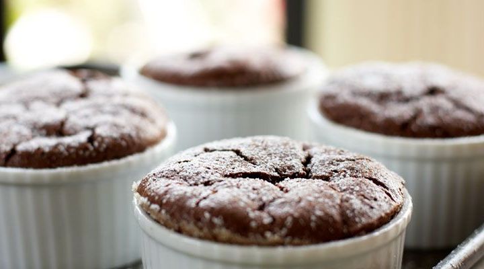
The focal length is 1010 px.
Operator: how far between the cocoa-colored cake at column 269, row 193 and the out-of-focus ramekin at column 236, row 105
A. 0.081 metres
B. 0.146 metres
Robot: B
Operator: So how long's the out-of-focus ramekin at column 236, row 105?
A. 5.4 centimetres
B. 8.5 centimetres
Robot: B
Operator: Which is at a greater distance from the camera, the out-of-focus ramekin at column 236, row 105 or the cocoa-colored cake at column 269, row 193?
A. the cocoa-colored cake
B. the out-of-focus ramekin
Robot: B
